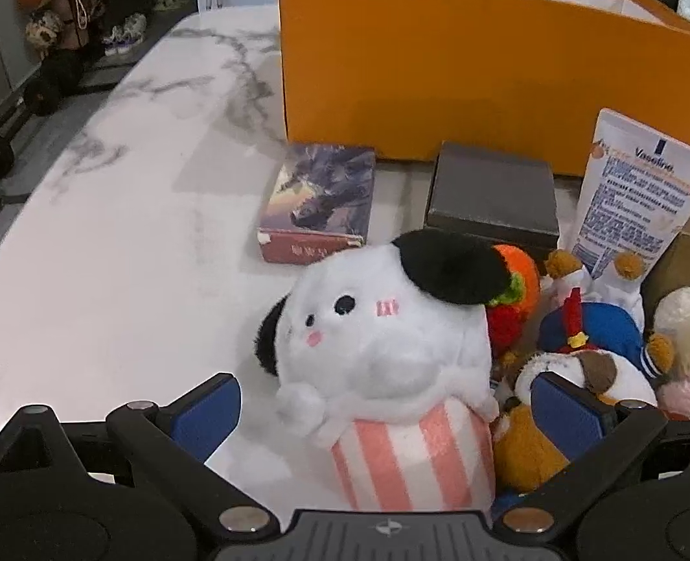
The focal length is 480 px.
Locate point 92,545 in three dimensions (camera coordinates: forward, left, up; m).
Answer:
(0.051, 0.035, -0.035)

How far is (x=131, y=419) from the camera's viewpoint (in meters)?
0.091

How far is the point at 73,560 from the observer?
1.88 inches

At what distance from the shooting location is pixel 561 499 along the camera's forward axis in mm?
62

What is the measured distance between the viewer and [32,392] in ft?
0.660

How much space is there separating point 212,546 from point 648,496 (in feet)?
0.209

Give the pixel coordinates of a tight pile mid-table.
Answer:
(129,251)

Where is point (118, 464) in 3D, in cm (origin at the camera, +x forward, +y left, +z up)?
(8.9, 4.9, -3.9)

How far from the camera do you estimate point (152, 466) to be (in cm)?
7.5

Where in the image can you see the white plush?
[382, 342]

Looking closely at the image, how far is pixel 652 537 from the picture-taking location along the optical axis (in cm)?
4.8

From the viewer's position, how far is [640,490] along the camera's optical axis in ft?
0.190

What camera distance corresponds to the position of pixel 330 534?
59mm
